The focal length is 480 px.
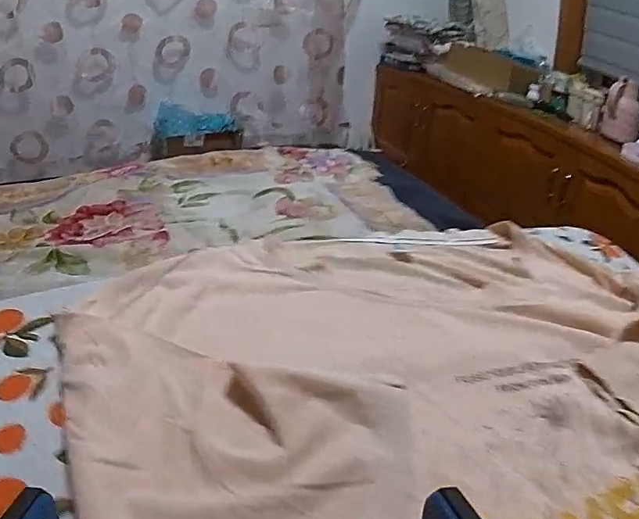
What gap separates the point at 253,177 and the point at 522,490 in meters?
1.12

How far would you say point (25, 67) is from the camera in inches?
59.53

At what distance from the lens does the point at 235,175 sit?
1232mm

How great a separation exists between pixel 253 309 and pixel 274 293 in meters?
0.02

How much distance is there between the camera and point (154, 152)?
6.046ft

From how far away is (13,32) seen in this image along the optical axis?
142.8 centimetres

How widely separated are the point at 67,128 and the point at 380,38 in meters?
1.42

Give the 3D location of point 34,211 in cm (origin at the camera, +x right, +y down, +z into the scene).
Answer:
(-65.7, -14.3, 100.2)

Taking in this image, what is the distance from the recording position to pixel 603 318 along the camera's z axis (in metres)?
0.32

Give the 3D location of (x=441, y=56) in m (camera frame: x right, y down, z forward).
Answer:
(0.521, -0.854, 1.843)

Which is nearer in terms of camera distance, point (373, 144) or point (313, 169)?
point (313, 169)

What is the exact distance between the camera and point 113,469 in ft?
0.55

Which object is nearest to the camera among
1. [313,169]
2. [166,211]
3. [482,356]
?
[482,356]

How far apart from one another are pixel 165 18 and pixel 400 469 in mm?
1922

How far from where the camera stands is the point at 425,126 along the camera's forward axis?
1.97m

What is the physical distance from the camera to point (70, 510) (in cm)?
15.5

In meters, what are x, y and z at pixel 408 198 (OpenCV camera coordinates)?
(0.228, -0.159, 1.219)

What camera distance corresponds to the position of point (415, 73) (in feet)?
6.48

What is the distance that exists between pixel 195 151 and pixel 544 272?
5.131ft

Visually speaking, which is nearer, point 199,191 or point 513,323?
point 513,323

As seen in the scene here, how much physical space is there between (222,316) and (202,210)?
2.613 feet

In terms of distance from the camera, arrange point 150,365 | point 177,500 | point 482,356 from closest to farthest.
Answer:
1. point 177,500
2. point 150,365
3. point 482,356

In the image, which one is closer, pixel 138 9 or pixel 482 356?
pixel 482 356
